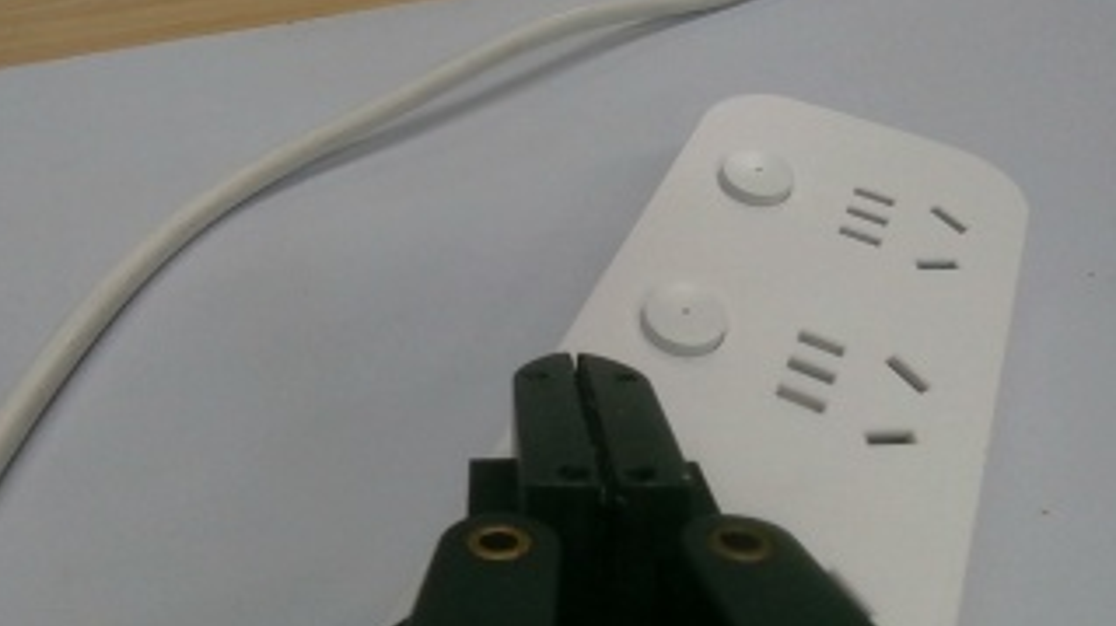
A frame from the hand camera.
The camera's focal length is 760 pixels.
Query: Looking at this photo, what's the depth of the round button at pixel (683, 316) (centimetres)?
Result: Roughly 12.8 cm
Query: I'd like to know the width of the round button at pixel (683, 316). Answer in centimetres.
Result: Roughly 1.4 cm
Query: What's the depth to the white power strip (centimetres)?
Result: Roughly 13.4 cm
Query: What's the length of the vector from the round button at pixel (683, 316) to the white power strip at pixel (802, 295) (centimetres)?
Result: Roughly 2.3 cm
